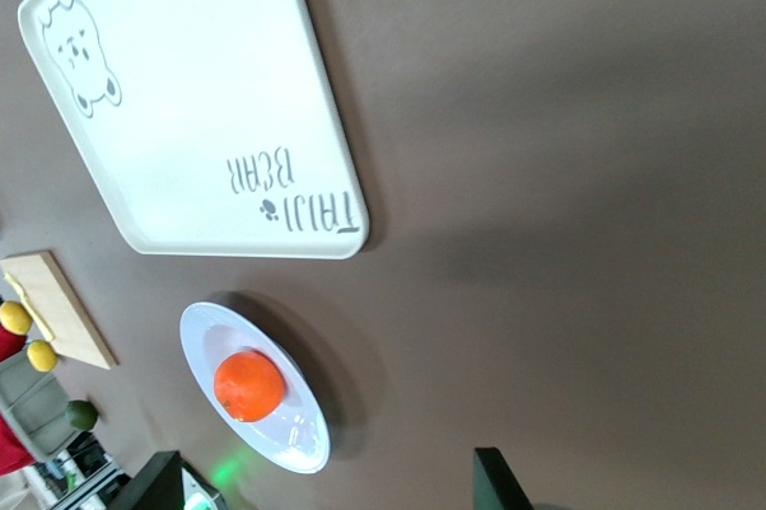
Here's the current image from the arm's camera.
The remaining forward travel before the fingers are even with the orange at [250, 385] is 0.316 m.
For the fingers to line up with the plate at [292, 439], the hand should shift 0.063 m left.
From the hand's current position, the orange at [250, 385] is to the left.
The gripper's remaining advance to be level with the plate at [292, 439] is 0.365 m.
